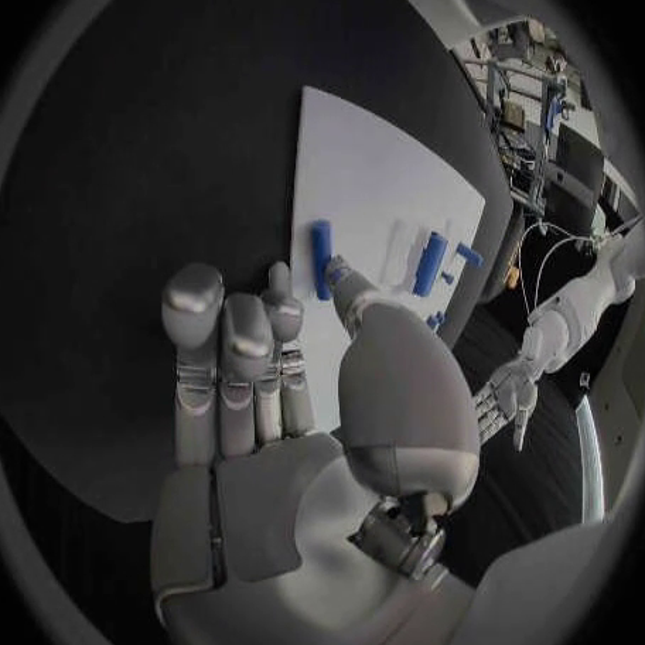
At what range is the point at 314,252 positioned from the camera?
0.424 ft

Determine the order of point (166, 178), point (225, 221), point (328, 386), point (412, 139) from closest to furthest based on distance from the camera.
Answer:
point (166, 178), point (225, 221), point (412, 139), point (328, 386)

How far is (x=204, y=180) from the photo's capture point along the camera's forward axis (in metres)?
0.081

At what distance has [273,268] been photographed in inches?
4.91

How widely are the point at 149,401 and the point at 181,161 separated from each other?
156mm

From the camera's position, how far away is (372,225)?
0.155 metres

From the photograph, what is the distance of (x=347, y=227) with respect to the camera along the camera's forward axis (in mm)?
143

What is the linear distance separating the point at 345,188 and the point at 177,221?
113 mm

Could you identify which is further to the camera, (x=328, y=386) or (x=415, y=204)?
(x=328, y=386)

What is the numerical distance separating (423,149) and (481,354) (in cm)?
187.3

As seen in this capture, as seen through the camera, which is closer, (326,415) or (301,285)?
(301,285)

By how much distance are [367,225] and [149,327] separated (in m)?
0.181

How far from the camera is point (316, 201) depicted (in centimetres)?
11.9

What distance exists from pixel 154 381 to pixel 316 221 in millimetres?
165

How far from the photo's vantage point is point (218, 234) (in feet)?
0.330

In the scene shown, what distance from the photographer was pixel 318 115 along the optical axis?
9.0 cm

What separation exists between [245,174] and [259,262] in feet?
0.158

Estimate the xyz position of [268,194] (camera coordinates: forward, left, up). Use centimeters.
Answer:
(10.5, 3.3, 6.4)

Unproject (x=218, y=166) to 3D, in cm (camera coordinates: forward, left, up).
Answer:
(8.2, 5.7, 7.0)

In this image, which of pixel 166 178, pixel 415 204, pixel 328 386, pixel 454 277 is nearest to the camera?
pixel 166 178

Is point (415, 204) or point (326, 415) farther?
point (326, 415)

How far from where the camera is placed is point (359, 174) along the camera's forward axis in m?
0.125

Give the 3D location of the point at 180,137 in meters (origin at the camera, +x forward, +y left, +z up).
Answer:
(0.062, 0.072, 0.077)
